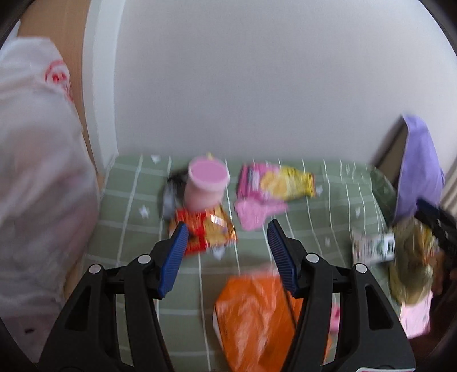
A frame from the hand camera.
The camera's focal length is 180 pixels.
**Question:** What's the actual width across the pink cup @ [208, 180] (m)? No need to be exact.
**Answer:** 0.04

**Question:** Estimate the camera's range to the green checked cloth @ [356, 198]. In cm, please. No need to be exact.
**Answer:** 29

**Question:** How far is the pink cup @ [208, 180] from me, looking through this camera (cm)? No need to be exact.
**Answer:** 19

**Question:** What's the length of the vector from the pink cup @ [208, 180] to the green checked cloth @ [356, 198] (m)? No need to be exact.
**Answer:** 0.31

